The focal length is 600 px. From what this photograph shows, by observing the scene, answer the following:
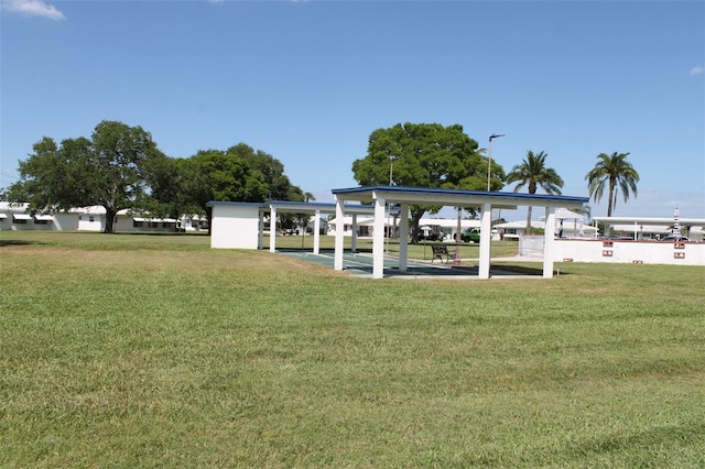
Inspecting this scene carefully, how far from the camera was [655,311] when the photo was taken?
38.3 feet

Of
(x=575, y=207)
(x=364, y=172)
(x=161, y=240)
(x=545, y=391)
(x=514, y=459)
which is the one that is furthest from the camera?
(x=364, y=172)

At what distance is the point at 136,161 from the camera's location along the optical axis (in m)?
62.4

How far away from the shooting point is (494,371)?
6816 millimetres

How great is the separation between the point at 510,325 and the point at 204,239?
4580cm

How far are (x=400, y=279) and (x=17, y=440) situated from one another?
1305 centimetres

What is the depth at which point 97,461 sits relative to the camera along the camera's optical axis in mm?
4102

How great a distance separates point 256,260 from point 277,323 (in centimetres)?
1454

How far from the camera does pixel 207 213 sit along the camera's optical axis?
73375 millimetres

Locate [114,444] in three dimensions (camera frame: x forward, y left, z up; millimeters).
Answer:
(4387, 1758, -1547)

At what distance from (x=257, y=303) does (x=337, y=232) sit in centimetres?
982

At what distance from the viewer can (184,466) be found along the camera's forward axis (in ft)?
13.4

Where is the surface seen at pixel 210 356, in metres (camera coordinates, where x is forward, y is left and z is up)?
(7.05, 1.68, -1.44)

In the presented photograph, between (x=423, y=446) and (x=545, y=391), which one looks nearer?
(x=423, y=446)

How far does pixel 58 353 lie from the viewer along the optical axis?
6.88 meters

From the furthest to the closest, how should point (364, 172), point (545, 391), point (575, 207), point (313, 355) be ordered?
point (364, 172)
point (575, 207)
point (313, 355)
point (545, 391)

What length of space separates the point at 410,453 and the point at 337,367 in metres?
2.46

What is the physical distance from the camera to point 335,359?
7.12 metres

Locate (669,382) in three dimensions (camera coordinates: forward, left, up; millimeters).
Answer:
(6590, -3507, -1641)

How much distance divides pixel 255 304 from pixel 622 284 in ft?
36.8

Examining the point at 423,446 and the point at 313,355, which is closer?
the point at 423,446

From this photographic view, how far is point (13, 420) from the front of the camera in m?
4.79

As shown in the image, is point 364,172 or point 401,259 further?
point 364,172
